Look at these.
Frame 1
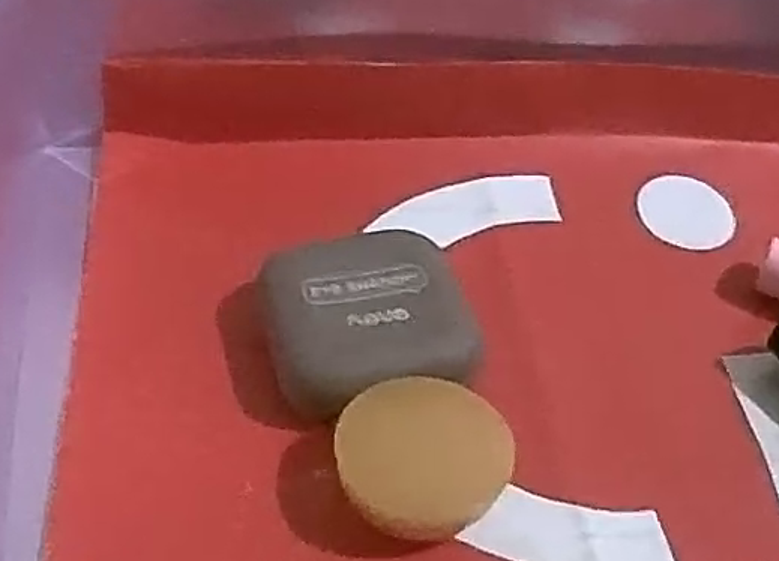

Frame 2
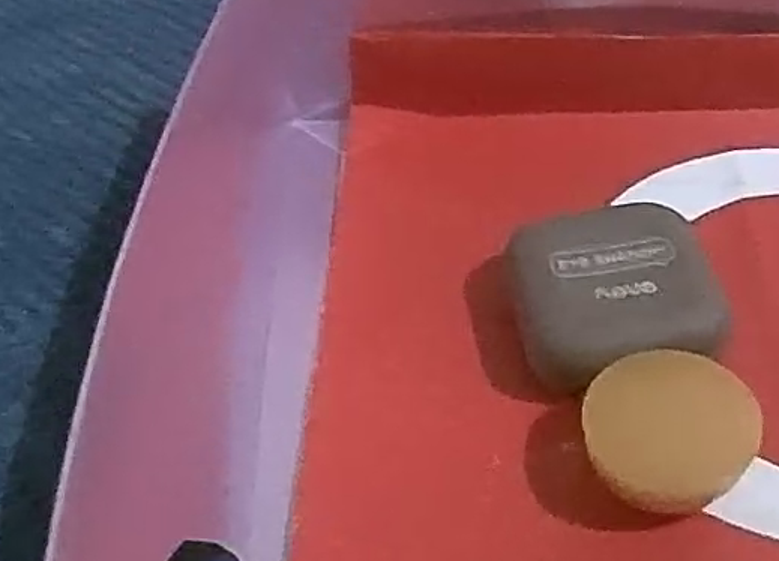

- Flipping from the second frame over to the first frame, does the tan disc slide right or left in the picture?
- Left.
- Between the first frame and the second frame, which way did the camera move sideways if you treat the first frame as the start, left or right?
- Left.
